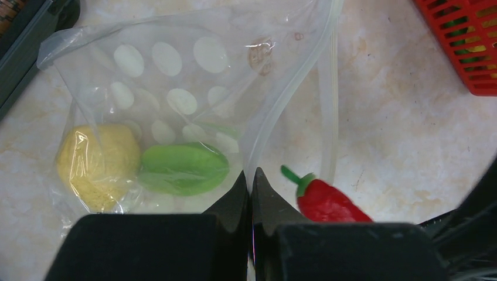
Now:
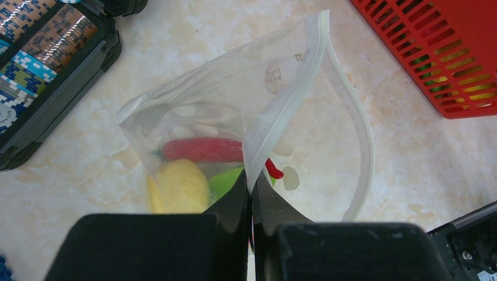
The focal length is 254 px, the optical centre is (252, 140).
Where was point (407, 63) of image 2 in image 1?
[438, 26]
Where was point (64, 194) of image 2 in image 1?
[32, 182]
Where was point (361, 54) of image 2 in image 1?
[381, 13]
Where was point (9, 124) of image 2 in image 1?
out of view
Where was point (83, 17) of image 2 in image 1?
out of view
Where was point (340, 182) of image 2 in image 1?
[341, 168]
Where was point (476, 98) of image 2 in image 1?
out of view
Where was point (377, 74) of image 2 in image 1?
[398, 39]
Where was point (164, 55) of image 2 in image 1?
[137, 16]
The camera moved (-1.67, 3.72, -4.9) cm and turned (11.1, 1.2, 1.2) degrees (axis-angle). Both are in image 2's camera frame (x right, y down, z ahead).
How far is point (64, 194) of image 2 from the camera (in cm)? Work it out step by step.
Same point in image 1: (32, 182)
Lens distortion: small
With the camera's turn undone = (32, 182) rotated by (-11.1, -1.2, -1.2) degrees = (11, 241)
Parallax in x = 11 - 64 = -53 px
Pixels from centre = 11 - 252 = -241 px
Depth = (focal length * move right - pixels from centre * move ahead) / parallax = (254 * (-1.67) - (-241) * (-4.9)) / (-53) = (-424.18 - 1180.9) / (-53) = -1605.08 / (-53) = 30.3 cm
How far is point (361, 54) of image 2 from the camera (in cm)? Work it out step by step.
Same point in image 1: (381, 13)
Lens distortion: small
With the camera's turn undone = (381, 13) rotated by (-11.1, -1.2, -1.2) degrees = (363, 68)
Parallax in y = 68 - 54 = 14 px
Pixels from centre = 68 - 140 = -72 px
Depth = (focal length * move down - pixels from centre * move ahead) / parallax = (254 * 3.72 - (-72) * (-4.9)) / 14 = (944.88 - 352.8) / 14 = 592.08 / 14 = 42.3 cm
